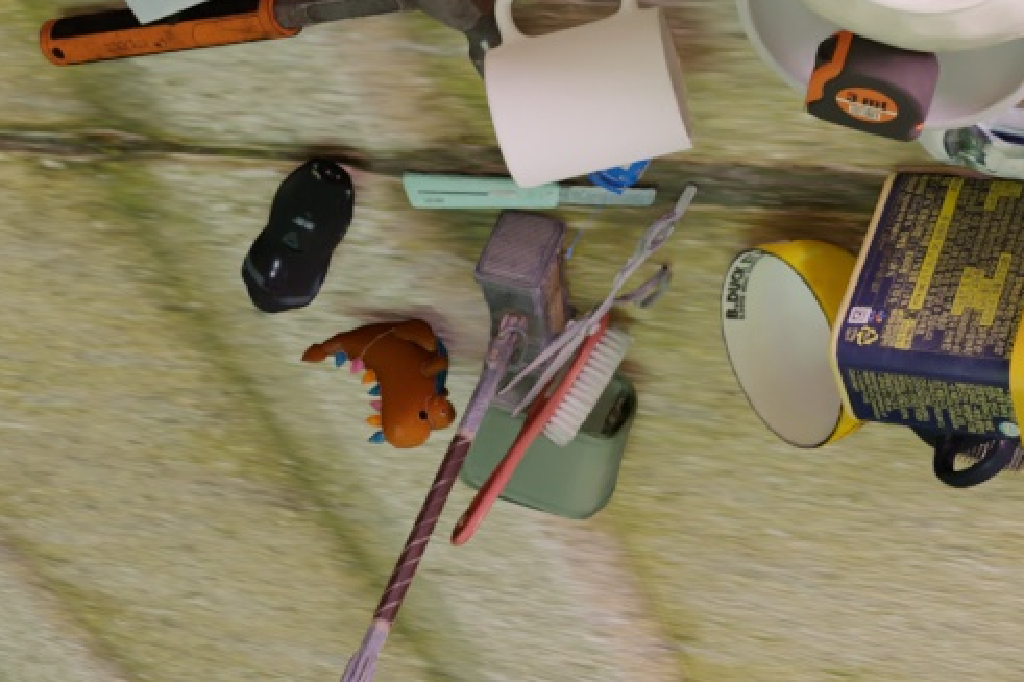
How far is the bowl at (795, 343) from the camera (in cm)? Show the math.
Edge pixels: (793, 240), (797, 448)
True size across the view ≈ 11.7 cm
Apparent size = √((797 − 793)² + (448 − 240)²) = 208 px
Focal length ≈ 1910 px
Distance = focal length × true size ÷ apparent size = 1910 × 11.7 ÷ 208 = 107.4 cm
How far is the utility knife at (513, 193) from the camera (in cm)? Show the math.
Edge pixels: (403, 190), (654, 201)
True size across the view ≈ 14.8 cm
Apparent size = √((654 − 403)² + (201 − 190)²) = 251 px
Distance = focal length × true size ÷ apparent size = 1910 × 14.8 ÷ 251 = 112.6 cm
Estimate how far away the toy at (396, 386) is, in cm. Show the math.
Edge pixels: (303, 359), (449, 359)
True size across the view ≈ 9.7 cm
Apparent size = 449 − 303 = 146 px
Distance = focal length × true size ÷ apparent size = 1910 × 9.7 ÷ 146 = 126.9 cm
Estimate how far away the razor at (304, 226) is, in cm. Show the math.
Edge pixels: (335, 159), (263, 312)
True size across the view ≈ 10.6 cm
Apparent size = √((335 − 263)² + (312 − 159)²) = 169 px
Distance = focal length × true size ÷ apparent size = 1910 × 10.6 ÷ 169 = 119.8 cm
